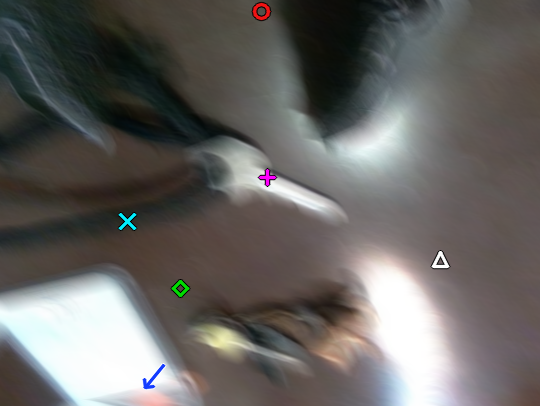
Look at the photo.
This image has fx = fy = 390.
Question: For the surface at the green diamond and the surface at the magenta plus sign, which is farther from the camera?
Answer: The surface at the green diamond.

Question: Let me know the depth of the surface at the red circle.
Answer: 10.2 centimeters.

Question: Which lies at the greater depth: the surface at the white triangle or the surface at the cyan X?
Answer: The surface at the white triangle.

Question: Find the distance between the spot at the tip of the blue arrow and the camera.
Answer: 18.9 centimeters.

